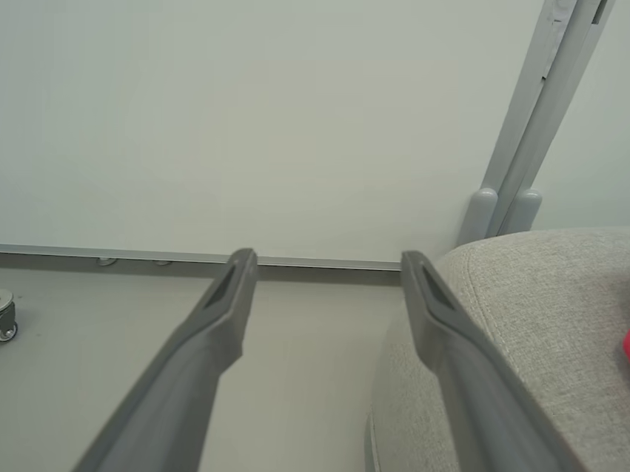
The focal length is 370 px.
- Depth estimate for the seat located at (531, 314), please. No need to be exact.
- approx. 22 centimetres
- how far away is the point at (460, 9) from the camera in this shot
No need to be exact.
- approx. 41 centimetres
- Which one is closer to the lens, the upright post located at (531, 113) or the point at (46, 354), in this image?
- the upright post located at (531, 113)
- Find which of the point at (265, 288) and the point at (229, 157) lies farther from the camera.
- the point at (265, 288)
- How far would I have to move to get from the seat located at (531, 314) to the upright post located at (531, 113) in a straight line? No need to be exact.
- approx. 37 centimetres
- Which one is more in the foreground, the point at (551, 187) or the point at (329, 21)?
- the point at (329, 21)
